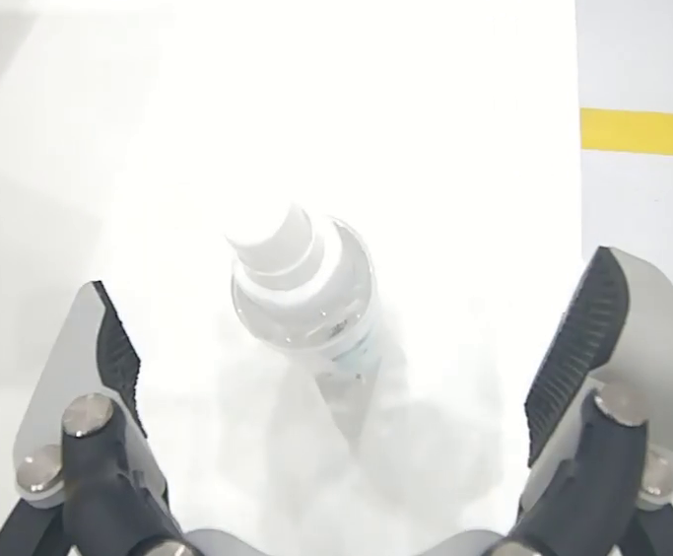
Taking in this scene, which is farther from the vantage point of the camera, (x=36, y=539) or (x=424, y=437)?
(x=424, y=437)

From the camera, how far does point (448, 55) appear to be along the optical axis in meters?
0.246

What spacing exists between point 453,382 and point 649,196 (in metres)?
0.859

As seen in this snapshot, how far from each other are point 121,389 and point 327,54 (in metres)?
0.219

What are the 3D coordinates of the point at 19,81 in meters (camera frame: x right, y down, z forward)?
(-0.193, -0.117, 0.286)

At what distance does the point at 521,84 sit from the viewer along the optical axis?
235mm

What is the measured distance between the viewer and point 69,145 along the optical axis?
0.268 meters

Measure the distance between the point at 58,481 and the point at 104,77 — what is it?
0.857 ft

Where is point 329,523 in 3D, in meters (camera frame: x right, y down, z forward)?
(-0.003, 0.099, 0.201)

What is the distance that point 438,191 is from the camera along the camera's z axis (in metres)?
0.228

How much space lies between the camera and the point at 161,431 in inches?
8.72

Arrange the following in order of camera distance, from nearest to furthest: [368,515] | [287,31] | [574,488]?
[574,488] → [368,515] → [287,31]

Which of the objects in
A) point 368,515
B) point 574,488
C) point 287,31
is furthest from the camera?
point 287,31

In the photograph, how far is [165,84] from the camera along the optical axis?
0.882 feet

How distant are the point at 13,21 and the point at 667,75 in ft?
3.688

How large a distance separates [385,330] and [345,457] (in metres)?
0.054

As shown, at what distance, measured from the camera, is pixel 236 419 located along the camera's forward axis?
0.217 metres

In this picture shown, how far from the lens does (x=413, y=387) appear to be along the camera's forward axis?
8.20 inches

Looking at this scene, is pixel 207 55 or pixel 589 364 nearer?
pixel 589 364

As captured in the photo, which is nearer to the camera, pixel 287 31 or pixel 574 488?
pixel 574 488

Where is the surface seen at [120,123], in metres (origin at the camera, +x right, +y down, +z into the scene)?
(-0.121, -0.084, 0.266)

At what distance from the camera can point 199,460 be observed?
21.5 centimetres

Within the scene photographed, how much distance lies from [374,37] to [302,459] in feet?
0.711
